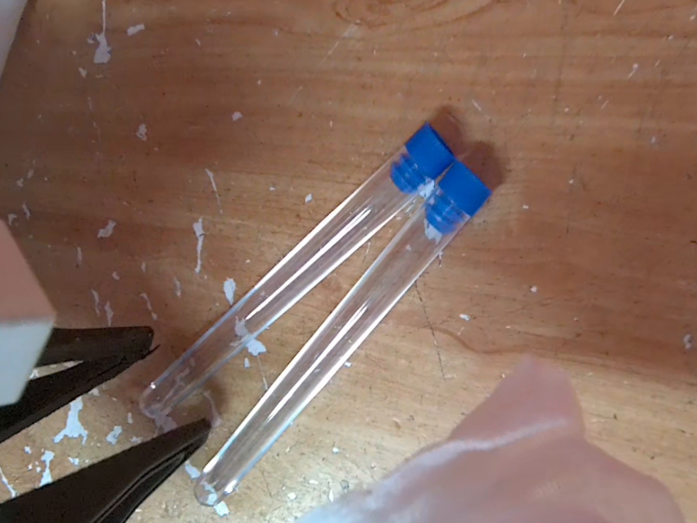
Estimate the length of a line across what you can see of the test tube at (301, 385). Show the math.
Physical size ≈ 16.6 cm
Edge pixels: (205, 503), (475, 175)
Size in pixels = sqrt((475 - 205)^2 + (503 - 175)^2) = 425 px
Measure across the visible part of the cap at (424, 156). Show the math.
Physical size ≈ 2.1 cm
Edge pixels: (395, 184), (443, 140)
Size in pixels = sqrt((443 - 395)^2 + (184 - 140)^2) = 65 px
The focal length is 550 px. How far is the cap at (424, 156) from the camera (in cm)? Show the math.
Depth = focal length * physical size / size in pixels = 550 * 2.1 / 65 = 17.8 cm
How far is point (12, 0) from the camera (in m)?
0.257
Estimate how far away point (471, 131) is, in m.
0.191
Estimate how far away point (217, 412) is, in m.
0.230
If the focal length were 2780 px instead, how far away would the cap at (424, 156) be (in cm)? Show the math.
Depth = focal length * physical size / size in pixels = 2780 * 2.1 / 65 = 89.8 cm
